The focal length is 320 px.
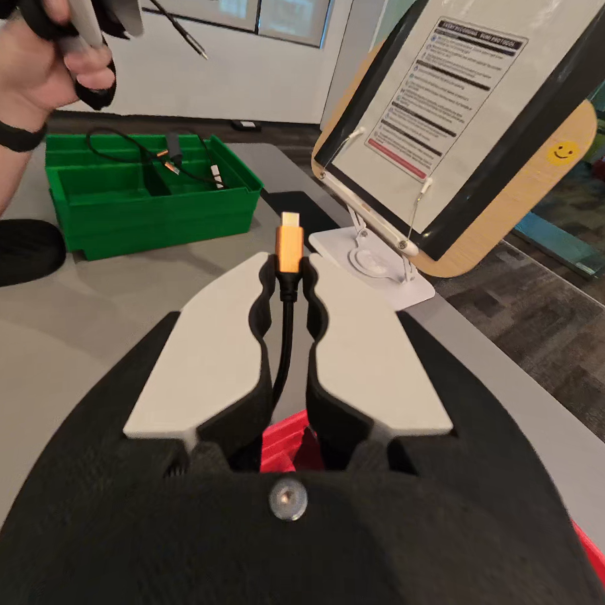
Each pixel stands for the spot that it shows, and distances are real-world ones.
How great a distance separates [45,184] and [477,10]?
710 mm

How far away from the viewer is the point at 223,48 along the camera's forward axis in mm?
2486

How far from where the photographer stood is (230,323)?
91mm

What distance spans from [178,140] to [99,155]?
140 millimetres

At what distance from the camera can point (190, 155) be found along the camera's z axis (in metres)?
0.609

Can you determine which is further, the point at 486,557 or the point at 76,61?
the point at 76,61

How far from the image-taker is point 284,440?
280 millimetres

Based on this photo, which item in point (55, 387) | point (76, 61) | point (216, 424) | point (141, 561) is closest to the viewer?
point (141, 561)

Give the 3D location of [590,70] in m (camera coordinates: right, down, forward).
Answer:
(0.279, -0.227, 0.302)

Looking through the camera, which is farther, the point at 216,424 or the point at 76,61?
the point at 76,61

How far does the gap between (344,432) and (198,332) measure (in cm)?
4.5

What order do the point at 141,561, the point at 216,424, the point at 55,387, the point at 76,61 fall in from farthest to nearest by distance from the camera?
the point at 55,387 > the point at 76,61 > the point at 216,424 > the point at 141,561

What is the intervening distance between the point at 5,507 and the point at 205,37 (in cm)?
316.3

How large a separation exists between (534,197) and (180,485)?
42.0 cm

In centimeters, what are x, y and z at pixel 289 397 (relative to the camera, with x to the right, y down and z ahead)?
(-1.7, 11.0, 39.2)

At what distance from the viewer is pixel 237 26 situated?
2.481 m

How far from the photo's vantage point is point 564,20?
0.309 meters

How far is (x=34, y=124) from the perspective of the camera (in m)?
0.304

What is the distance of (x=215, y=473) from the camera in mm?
57

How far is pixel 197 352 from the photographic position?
0.082 metres

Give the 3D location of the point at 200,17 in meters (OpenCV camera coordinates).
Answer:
(-0.816, -2.251, 2.305)

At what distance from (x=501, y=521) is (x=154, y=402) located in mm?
67

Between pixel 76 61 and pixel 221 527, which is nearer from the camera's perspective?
pixel 221 527
